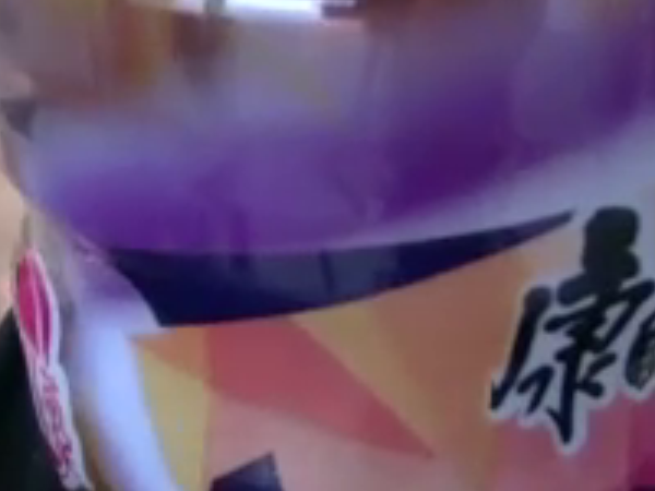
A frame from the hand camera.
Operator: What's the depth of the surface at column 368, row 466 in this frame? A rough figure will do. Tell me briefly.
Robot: 7 cm or so.
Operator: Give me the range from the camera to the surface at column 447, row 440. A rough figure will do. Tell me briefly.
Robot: Close to 7 cm.
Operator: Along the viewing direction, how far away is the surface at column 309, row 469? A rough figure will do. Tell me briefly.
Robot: Maybe 7 cm.
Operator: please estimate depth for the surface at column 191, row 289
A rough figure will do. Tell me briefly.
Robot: 7 cm.
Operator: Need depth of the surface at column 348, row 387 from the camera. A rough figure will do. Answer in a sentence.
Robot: I'd say 6 cm.
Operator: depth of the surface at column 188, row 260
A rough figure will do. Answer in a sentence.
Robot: It's 6 cm away.
